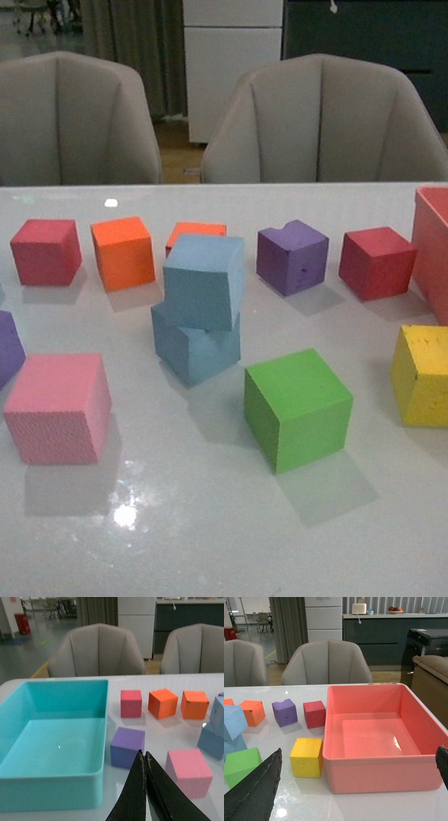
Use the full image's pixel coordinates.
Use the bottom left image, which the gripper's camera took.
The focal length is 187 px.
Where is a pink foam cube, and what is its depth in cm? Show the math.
Position in the image: (188, 772)
Endpoints: (176, 749), (202, 796)
Apparent size = √((202 - 176)² + (796 - 749)²) = 54 px
Actual size ≈ 9.0 cm
Distance from the camera = focal length × actual size / apparent size = 187 × 9.0 / 54 = 31.2 cm
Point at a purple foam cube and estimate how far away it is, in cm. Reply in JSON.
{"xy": [126, 746], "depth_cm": 34.9}
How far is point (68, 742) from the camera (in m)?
0.46
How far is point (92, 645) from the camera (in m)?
0.96
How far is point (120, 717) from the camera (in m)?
0.54
